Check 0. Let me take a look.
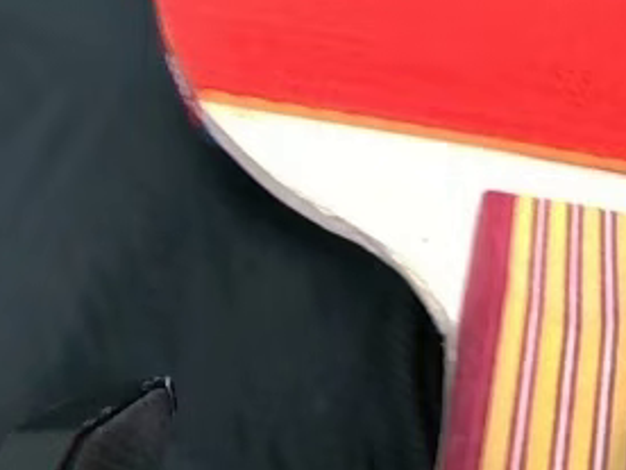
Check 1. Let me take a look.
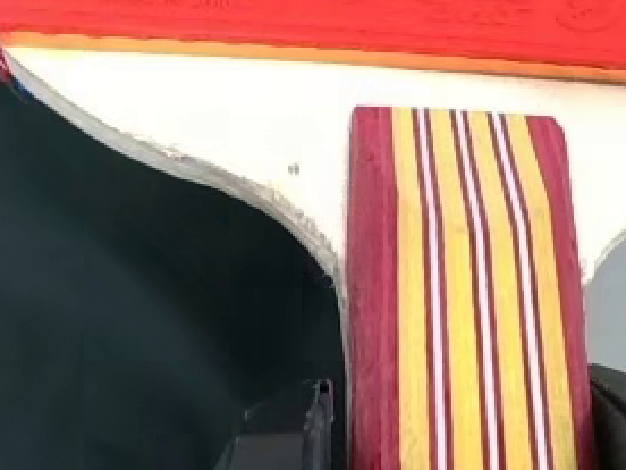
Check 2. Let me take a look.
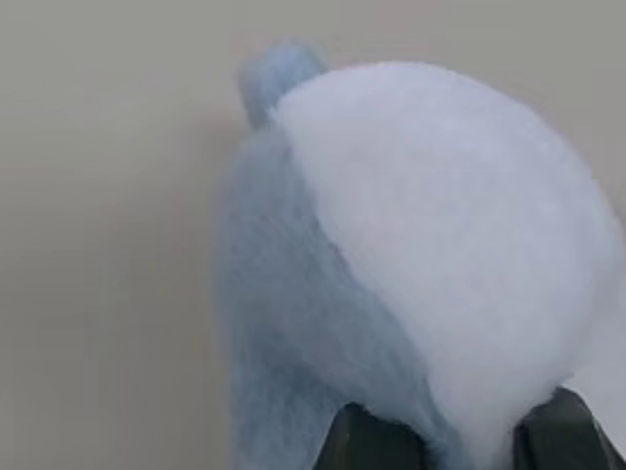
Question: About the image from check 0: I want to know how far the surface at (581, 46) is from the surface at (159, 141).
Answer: Approx. 7.3 centimeters

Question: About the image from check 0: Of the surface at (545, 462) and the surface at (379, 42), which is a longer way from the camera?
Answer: The surface at (379, 42)

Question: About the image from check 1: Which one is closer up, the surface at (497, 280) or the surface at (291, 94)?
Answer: The surface at (497, 280)

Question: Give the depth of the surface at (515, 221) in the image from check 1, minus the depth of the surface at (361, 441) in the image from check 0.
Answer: -4.0 centimeters

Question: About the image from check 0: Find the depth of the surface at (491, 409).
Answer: Approx. 10.0 centimeters

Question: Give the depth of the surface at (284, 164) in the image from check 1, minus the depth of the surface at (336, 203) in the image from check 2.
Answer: 2.2 centimeters

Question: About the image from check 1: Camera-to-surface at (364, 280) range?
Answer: Approx. 9.2 centimeters

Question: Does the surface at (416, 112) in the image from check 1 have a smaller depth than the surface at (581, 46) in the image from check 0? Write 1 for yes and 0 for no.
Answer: 1

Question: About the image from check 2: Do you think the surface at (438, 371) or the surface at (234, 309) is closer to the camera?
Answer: The surface at (438, 371)

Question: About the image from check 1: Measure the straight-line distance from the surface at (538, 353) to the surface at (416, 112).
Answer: Approx. 3.6 centimeters

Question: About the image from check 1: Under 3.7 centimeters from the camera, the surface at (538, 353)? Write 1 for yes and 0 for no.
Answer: 0

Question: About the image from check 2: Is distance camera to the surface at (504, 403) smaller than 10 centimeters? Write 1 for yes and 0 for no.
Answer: 1

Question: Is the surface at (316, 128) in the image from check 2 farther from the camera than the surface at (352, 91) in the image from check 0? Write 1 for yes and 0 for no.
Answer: 0

